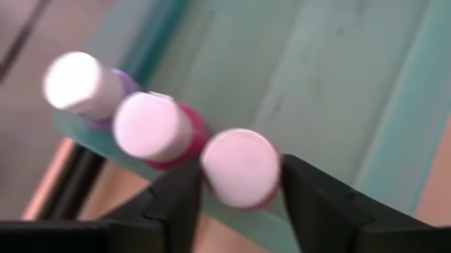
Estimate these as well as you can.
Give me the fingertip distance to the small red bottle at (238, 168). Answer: 1.7 centimeters
